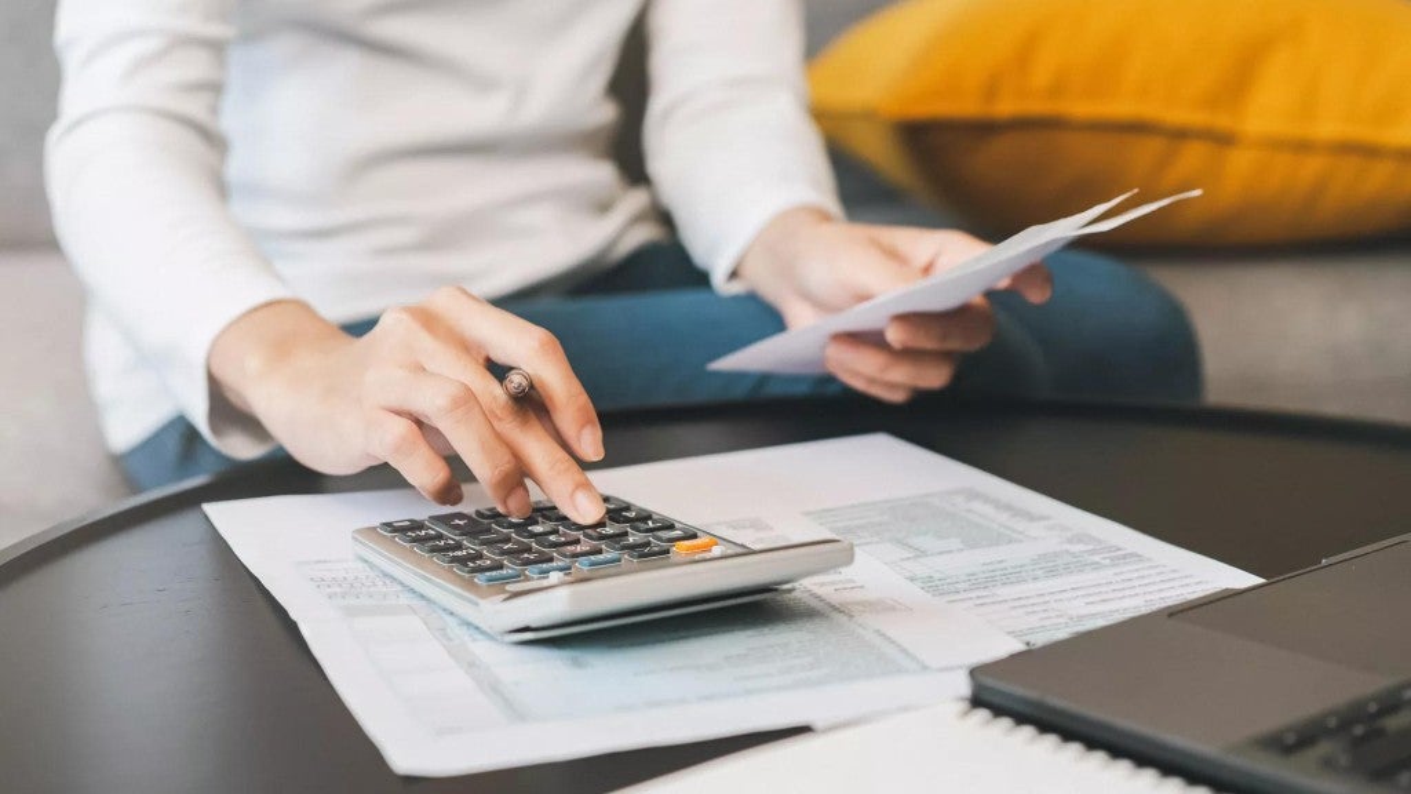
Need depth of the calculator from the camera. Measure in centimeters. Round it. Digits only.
62
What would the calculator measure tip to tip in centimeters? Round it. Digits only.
14
